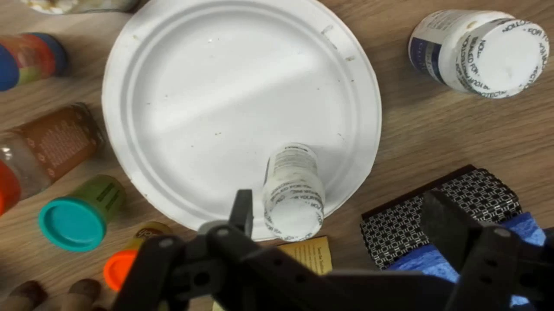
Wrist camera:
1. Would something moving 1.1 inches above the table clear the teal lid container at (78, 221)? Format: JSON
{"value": false}
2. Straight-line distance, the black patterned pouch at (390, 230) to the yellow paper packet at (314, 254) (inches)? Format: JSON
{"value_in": 2.9}
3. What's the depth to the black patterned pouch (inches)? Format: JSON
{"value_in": 10.5}
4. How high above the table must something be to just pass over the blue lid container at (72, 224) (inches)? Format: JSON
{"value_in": 2.1}
